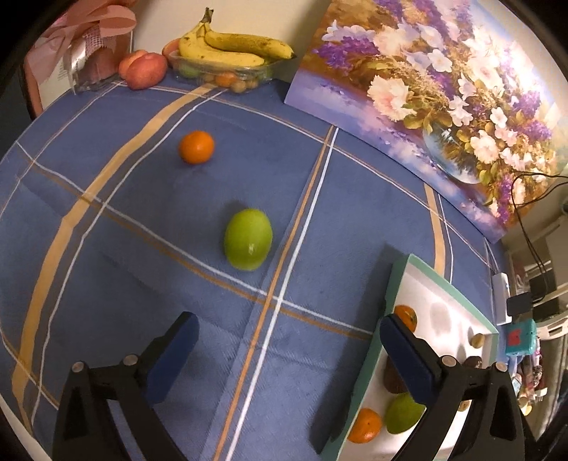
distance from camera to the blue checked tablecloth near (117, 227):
15.9 cm
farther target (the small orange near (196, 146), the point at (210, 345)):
The small orange near (196, 146)
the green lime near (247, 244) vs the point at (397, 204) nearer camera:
The green lime near (247, 244)
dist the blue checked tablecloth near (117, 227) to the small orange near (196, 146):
11.1 cm
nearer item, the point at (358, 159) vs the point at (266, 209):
The point at (266, 209)
